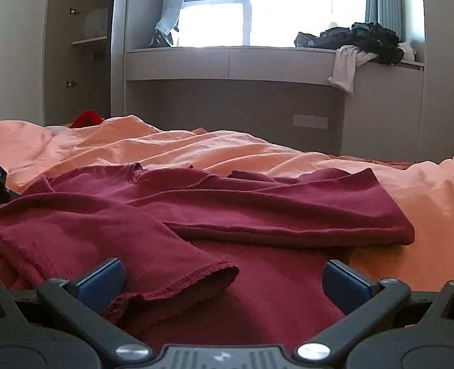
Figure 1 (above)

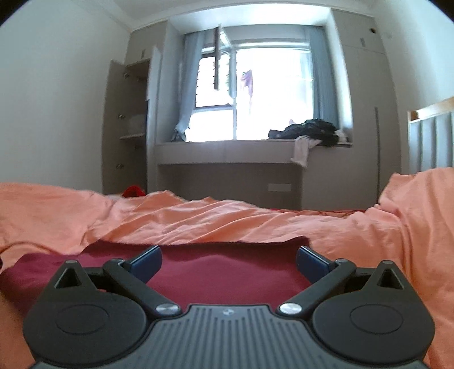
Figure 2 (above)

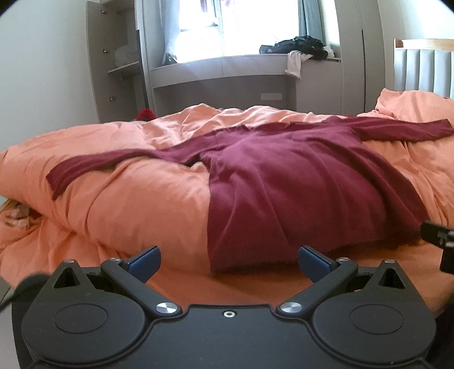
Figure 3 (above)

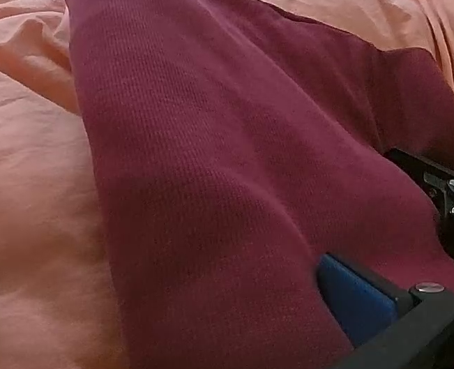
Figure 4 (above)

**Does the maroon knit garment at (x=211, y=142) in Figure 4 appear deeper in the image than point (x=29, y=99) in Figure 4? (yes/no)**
no

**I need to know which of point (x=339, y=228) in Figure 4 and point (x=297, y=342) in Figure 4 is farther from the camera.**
Point (x=339, y=228) in Figure 4 is further away.

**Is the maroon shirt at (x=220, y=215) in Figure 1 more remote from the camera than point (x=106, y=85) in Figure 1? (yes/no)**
no

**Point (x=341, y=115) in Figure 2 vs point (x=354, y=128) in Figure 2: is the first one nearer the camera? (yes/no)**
no

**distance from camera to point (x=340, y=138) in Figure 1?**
1.70 metres from the camera.

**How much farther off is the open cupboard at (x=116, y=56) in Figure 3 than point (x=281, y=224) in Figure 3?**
1.48 metres more distance.

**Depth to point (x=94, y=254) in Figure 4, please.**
About 0.16 metres from the camera.

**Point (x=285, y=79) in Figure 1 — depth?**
Close to 1.66 metres.

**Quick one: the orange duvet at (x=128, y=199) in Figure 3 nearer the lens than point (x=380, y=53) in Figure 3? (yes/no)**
yes

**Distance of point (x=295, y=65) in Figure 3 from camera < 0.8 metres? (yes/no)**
no

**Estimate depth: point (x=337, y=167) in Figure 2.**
Somewhere near 1.65 metres.

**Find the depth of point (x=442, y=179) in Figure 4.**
It's about 0.23 metres away.

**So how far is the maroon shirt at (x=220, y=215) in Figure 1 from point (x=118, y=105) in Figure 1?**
~1.78 metres

